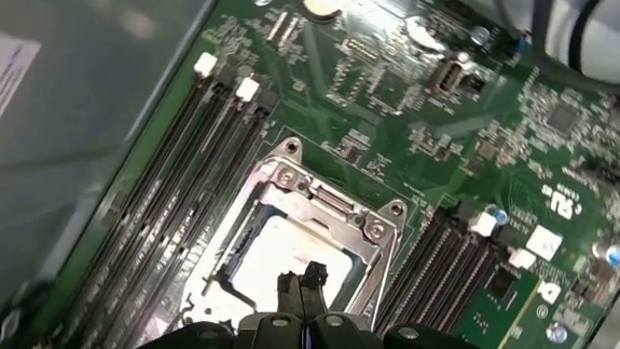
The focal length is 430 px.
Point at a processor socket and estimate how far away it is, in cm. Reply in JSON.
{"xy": [288, 220], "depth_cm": 19.1}
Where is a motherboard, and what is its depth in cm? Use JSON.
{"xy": [350, 123], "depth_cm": 19.7}
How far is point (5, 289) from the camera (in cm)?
16.3
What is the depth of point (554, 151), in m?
0.196
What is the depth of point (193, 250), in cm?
19.7
